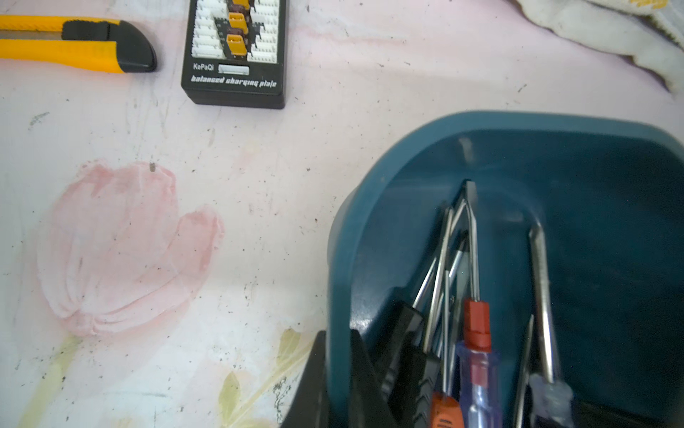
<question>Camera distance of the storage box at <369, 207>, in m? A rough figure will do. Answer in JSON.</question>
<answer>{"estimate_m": 0.07}</answer>
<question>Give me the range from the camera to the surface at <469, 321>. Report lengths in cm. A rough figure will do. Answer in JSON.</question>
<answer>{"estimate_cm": 15}</answer>
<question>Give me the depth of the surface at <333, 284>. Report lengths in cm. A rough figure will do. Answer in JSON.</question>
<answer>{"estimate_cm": 7}</answer>
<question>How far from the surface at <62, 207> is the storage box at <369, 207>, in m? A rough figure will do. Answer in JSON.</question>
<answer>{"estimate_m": 0.21}</answer>
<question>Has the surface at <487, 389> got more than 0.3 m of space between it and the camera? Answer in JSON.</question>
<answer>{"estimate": false}</answer>
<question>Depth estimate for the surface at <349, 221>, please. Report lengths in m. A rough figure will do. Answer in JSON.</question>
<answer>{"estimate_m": 0.07}</answer>
